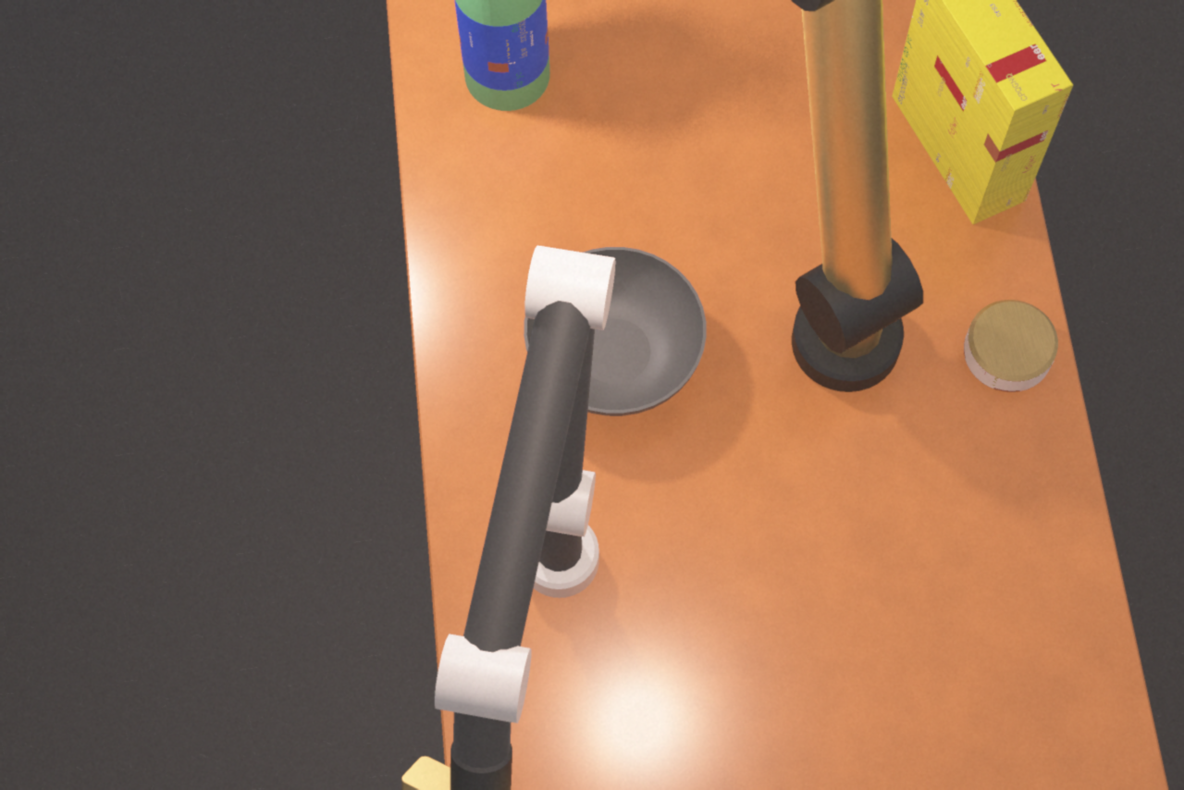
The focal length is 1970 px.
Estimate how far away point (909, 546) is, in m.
1.820
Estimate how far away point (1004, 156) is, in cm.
182.8
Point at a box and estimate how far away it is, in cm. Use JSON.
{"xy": [980, 98], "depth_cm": 180.1}
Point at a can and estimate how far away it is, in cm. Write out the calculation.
Location: (1010, 345)
Endpoints: (993, 388), (1027, 303)
Apparent span = √((1027 − 993)² + (388 − 303)²) = 92 px
True span ≈ 8.9 cm
Depth = focal length × true span ÷ apparent span = 1970 × 8.9 ÷ 92 = 190.6 cm
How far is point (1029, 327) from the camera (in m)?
1.866
